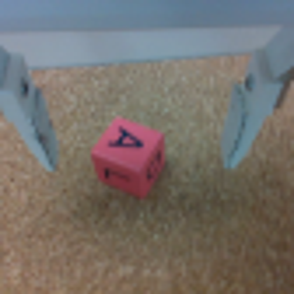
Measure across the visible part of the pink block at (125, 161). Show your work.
Real size ≈ 4.2 cm
Endpoints: (115, 187), (139, 128)
Size in the image = √((139 − 115)² + (187 − 128)²) = 64 px
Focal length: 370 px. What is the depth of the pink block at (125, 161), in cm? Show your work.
Depth = focal length × real size ÷ size in the image = 370 × 4.2 ÷ 64 = 24.3 cm
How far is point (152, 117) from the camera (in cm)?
29.5
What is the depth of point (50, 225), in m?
0.240
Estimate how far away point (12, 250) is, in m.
0.230
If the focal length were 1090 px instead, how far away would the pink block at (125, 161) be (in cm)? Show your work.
Depth = focal length × real size ÷ size in the image = 1090 × 4.2 ÷ 64 = 71.5 cm
